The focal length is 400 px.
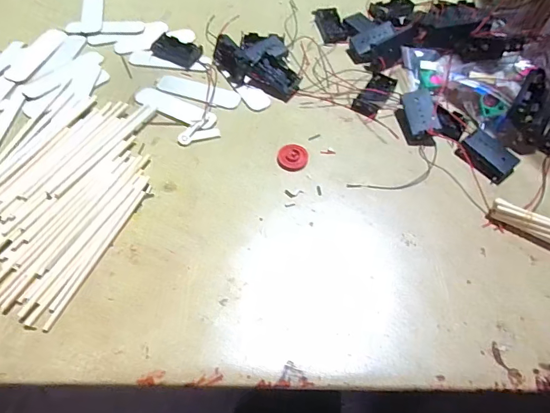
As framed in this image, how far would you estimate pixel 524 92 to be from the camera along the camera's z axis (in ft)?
1.443

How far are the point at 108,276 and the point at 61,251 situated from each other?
49 mm

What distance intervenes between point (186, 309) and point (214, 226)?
8.5cm

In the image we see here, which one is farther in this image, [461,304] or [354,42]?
[354,42]

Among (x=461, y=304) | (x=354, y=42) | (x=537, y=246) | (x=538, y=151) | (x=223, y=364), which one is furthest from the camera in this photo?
(x=354, y=42)

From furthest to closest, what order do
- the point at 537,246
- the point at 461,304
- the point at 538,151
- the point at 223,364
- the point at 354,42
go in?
the point at 354,42 → the point at 538,151 → the point at 537,246 → the point at 461,304 → the point at 223,364

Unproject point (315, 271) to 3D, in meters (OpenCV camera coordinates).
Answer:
(0.037, 0.060, 0.368)

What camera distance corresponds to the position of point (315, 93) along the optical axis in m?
0.488

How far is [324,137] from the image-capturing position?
453mm

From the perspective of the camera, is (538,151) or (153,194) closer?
(153,194)

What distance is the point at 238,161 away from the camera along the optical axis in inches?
17.00

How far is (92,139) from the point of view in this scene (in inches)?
16.77

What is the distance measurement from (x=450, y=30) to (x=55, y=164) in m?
0.483

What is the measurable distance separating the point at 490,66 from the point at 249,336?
0.423 metres

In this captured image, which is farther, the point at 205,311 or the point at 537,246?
the point at 537,246

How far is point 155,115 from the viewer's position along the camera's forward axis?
18.06 inches

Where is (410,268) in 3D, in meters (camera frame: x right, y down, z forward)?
(0.126, 0.058, 0.370)

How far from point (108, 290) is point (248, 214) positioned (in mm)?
145

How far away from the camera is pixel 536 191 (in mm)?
427

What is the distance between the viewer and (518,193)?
1.390 ft

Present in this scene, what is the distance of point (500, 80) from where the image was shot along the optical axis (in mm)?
475

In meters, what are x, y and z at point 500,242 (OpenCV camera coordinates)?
(0.219, 0.036, 0.389)

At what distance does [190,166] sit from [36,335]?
20.9 cm
